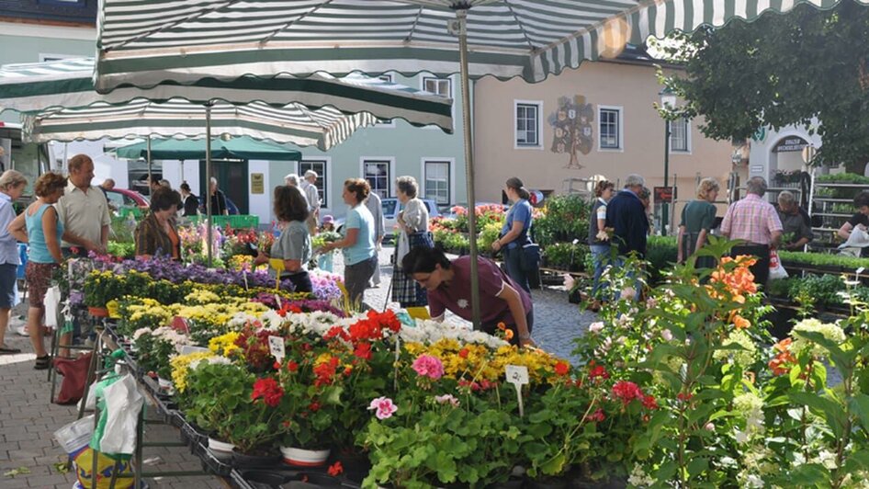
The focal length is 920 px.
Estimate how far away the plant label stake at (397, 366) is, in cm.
290.0
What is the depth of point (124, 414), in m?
3.764
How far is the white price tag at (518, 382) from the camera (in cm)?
257.8
